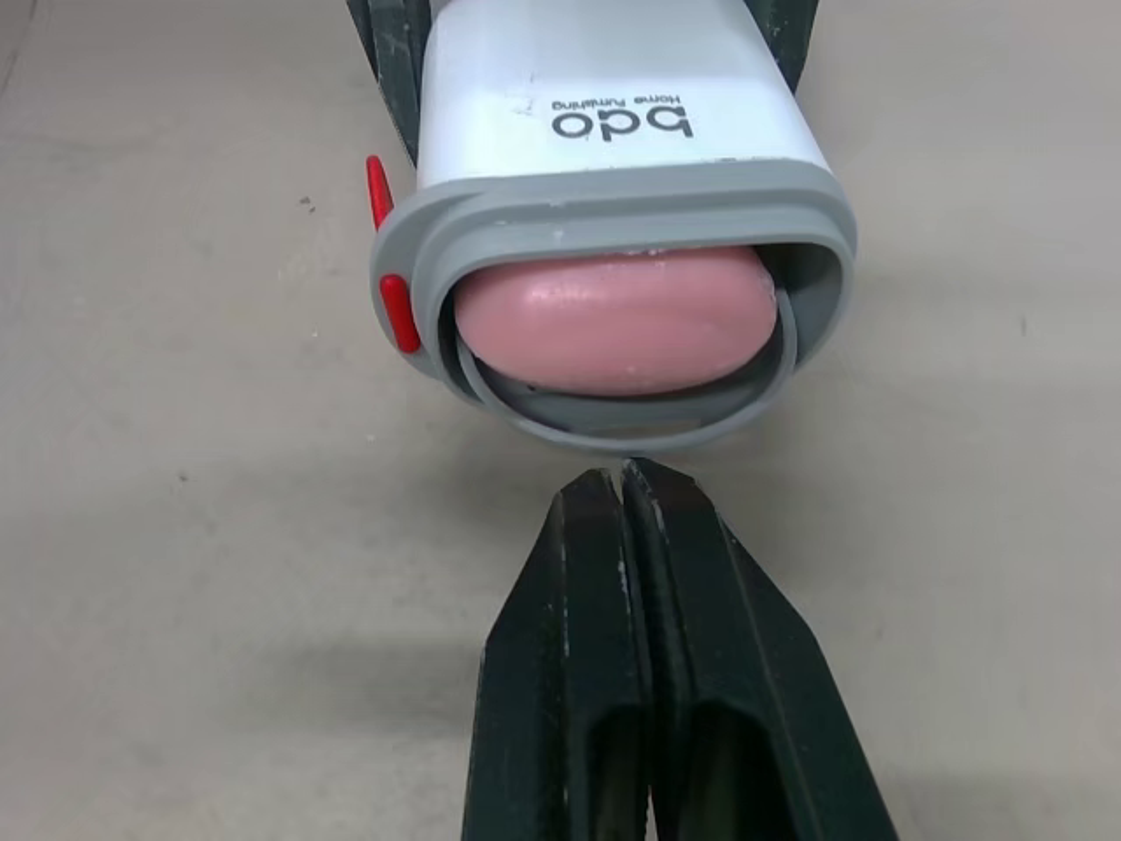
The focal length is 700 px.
Operator: How far back from the lens is the pink soap bar? No need to be exact.
Robot: 4 in
Operator: Camera distance of the red latch? No need to be exact.
Robot: 5 in
Operator: Is the breadth of the pink soap bar smaller than 1.4 in? Reply YES or NO.
Robot: YES
